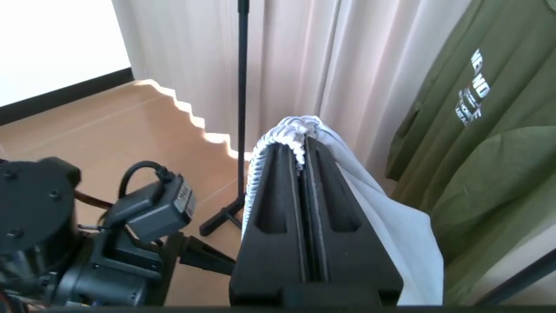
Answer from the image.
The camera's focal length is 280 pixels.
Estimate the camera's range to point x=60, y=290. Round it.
about 22 centimeters
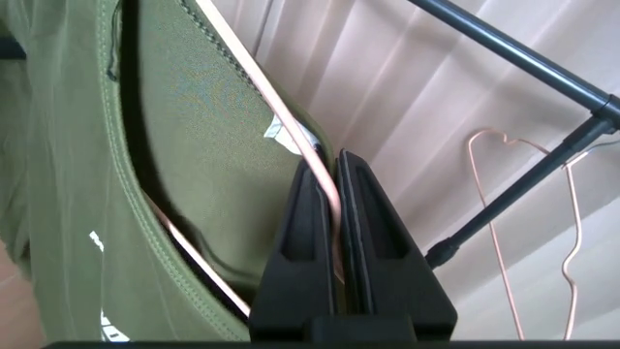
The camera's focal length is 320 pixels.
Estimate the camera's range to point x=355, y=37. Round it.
about 62 centimeters
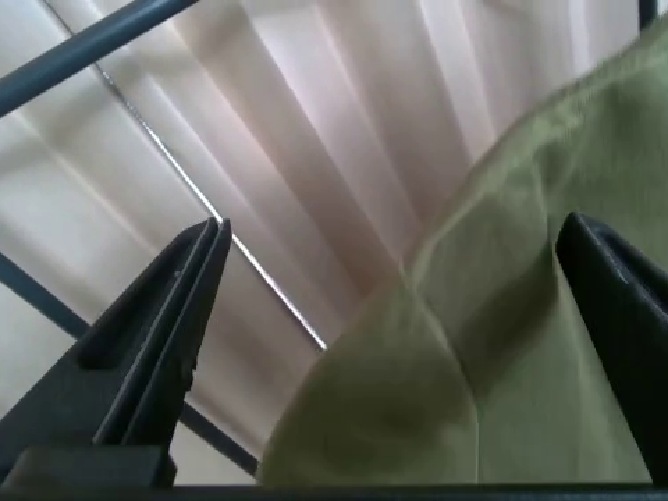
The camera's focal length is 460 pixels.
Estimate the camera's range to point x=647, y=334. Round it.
about 11 centimeters
